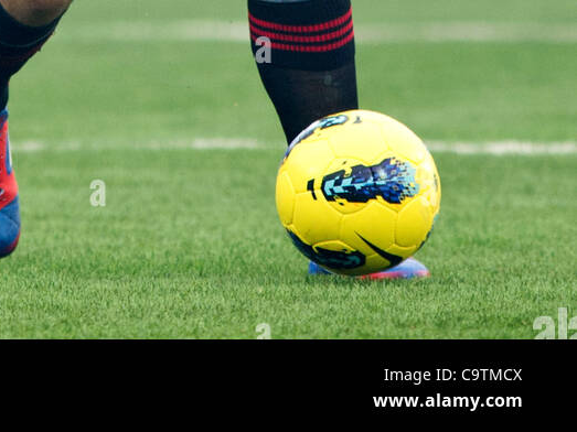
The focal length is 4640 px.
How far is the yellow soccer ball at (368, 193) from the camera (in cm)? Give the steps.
Opposite edges: (274, 193), (441, 193)
Real size ~ 26.7 cm
Apparent size = 441 - 274 = 167 px
Depth = focal length * real size / apparent size = 4640 * 26.7 / 167 = 741.8 cm
